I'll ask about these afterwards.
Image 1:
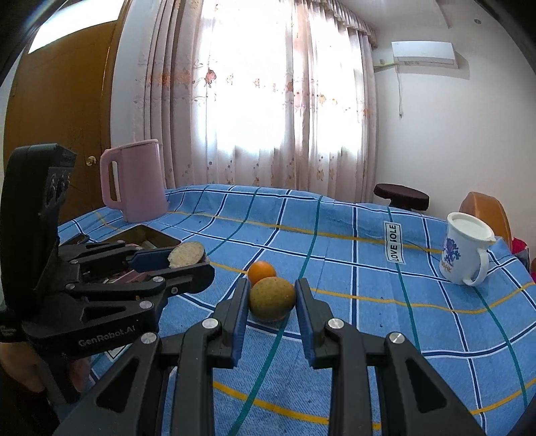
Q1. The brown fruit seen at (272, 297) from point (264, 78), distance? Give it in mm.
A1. 1475

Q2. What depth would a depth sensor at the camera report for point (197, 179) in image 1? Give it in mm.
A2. 1121

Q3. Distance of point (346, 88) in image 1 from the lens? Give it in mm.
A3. 1580

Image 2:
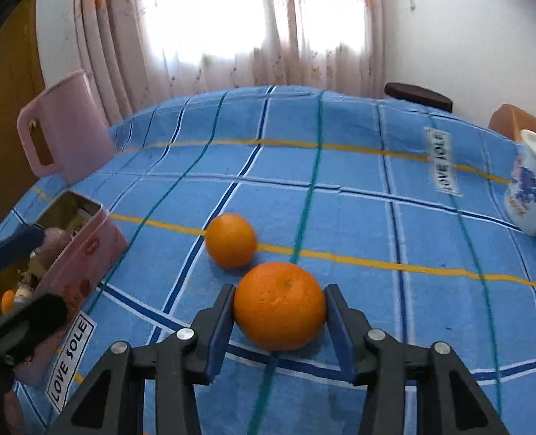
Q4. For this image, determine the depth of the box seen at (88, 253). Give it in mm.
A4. 149

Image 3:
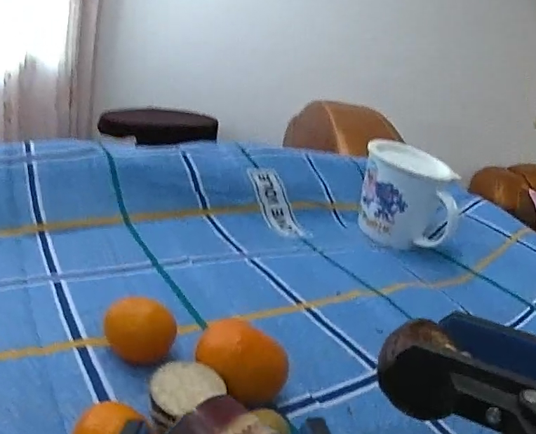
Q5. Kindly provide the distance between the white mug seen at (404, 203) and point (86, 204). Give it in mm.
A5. 307

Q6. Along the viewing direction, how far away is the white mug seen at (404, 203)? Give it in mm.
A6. 428

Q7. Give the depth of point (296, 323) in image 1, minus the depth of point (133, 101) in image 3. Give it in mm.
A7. -2224

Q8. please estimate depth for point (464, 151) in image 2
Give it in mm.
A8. 201

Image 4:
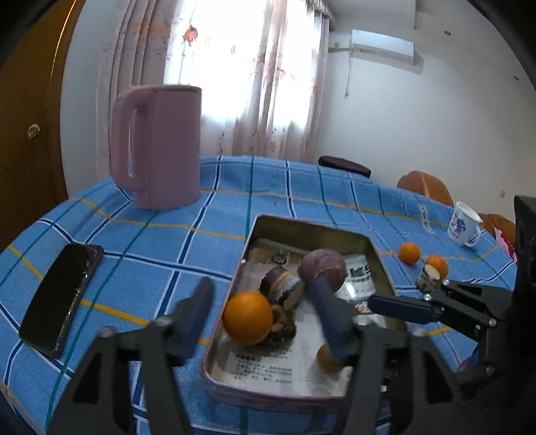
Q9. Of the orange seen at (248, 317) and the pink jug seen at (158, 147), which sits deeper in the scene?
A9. pink jug

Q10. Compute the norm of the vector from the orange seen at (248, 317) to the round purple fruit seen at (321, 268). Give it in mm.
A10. 90

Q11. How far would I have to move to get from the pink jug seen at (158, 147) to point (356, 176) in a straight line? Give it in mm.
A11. 438

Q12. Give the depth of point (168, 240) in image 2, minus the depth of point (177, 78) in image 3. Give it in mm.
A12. -2221

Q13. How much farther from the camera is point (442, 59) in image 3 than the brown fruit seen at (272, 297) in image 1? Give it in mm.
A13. 2289

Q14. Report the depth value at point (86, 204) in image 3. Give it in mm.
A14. 358

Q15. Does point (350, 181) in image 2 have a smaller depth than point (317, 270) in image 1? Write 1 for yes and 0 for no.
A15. 1

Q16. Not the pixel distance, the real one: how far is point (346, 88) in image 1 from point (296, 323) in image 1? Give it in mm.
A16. 2169

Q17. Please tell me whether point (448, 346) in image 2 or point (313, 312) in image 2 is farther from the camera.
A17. point (313, 312) in image 2

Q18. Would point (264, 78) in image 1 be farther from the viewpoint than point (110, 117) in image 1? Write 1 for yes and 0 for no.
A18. 1

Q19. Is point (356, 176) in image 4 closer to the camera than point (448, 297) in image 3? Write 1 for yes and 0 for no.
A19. 0

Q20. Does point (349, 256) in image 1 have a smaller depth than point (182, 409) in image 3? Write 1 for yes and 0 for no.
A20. 0

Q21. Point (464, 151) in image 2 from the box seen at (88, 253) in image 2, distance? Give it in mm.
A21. 415

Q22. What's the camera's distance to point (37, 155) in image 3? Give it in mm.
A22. 362

